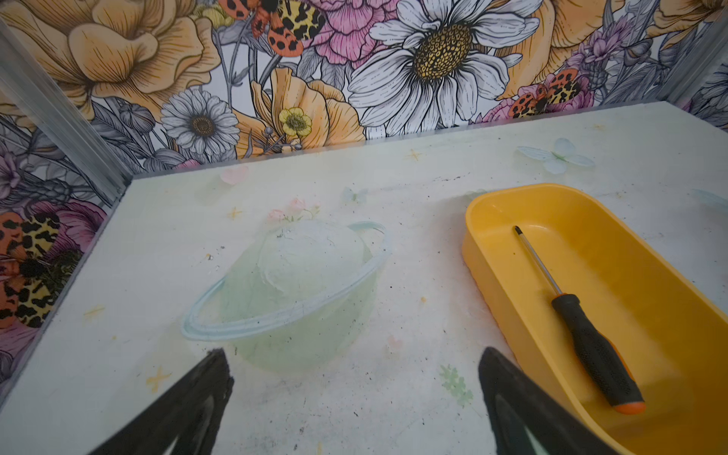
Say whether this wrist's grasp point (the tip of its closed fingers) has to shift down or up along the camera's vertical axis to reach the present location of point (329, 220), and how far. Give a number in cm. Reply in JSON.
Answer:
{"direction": "up", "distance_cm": 5.1}

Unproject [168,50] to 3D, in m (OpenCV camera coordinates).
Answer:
(-0.286, -0.243, 0.388)

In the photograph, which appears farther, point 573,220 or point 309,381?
point 573,220

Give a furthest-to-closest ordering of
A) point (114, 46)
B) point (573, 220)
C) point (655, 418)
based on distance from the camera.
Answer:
point (114, 46) > point (573, 220) > point (655, 418)

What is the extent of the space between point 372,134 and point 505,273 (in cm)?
35.6

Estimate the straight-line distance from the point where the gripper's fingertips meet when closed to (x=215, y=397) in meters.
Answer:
0.05

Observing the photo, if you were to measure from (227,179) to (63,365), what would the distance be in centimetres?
30.0

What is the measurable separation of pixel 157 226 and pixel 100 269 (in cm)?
8.4

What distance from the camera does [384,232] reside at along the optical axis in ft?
1.21

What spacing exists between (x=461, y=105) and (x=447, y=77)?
2.78 inches

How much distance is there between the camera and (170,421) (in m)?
0.07

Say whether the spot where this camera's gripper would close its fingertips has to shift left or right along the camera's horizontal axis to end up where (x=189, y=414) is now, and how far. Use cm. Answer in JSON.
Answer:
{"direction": "left", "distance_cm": 4.7}

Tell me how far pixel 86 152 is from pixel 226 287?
1.223 ft

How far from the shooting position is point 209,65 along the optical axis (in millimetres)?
409

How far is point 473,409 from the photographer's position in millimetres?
237

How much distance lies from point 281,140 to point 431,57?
317 mm

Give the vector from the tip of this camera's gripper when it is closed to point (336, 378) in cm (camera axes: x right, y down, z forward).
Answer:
(-1.9, 9.8, 16.3)

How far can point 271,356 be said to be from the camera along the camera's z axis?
27.2 cm

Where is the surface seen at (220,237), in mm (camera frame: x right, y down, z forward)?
(-203, 22, 380)

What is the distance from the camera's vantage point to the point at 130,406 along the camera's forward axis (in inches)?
9.85

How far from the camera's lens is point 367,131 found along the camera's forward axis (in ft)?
1.75

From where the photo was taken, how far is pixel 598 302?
296 mm

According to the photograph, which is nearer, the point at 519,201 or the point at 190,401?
the point at 190,401

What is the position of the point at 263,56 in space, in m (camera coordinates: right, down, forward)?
(-0.151, -0.249, 0.413)

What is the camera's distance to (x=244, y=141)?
1.666 ft

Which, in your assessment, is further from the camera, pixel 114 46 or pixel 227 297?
pixel 114 46

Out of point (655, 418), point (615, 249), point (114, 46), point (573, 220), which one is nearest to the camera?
point (655, 418)
